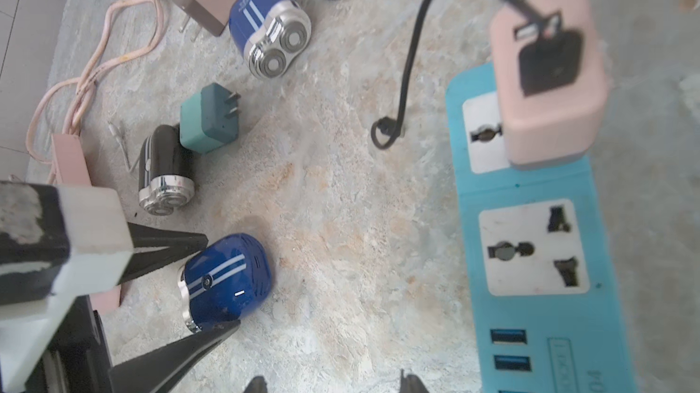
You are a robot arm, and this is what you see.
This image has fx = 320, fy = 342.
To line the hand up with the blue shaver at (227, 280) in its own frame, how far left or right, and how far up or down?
Left 72 mm, down 48 mm.
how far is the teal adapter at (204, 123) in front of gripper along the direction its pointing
194 mm.
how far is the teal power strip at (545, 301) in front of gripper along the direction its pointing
35 mm.
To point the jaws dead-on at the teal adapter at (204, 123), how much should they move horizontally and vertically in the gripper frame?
Left 106 mm, up 31 mm.
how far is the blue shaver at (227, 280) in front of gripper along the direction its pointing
108 mm.
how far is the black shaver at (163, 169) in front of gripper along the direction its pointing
190 mm.
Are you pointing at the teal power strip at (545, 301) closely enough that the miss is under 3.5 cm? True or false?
false
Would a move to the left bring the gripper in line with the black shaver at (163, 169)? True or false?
true
